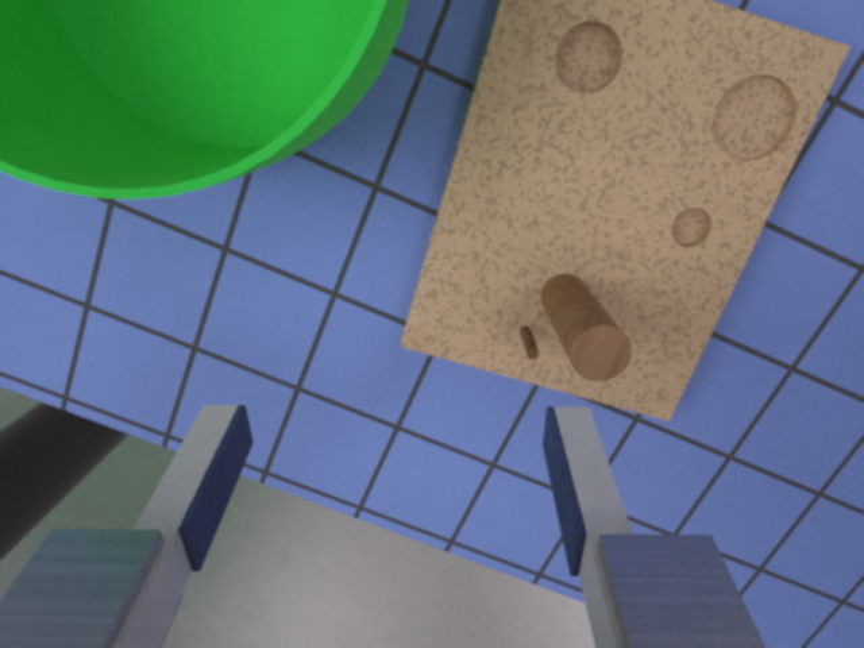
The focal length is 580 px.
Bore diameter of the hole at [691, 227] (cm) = 1.4
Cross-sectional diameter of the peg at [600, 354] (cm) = 1.7
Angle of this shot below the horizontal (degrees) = 70
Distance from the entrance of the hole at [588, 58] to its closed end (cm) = 0.8
